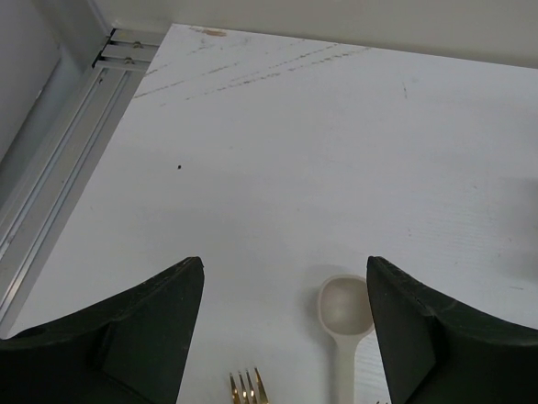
**Question:** From the camera's view, to catch the pale spoon at (345, 308) before it topples sideways into the metal rail at (55, 174), put the support on its left or right side?
1) left 2) right
**Answer:** 1

**Question:** After the pale spoon at (345, 308) and the metal rail at (55, 174) trade places, the pale spoon at (345, 308) ends up on which side of where it started in the image, left or right?
1) left 2) right
**Answer:** 1

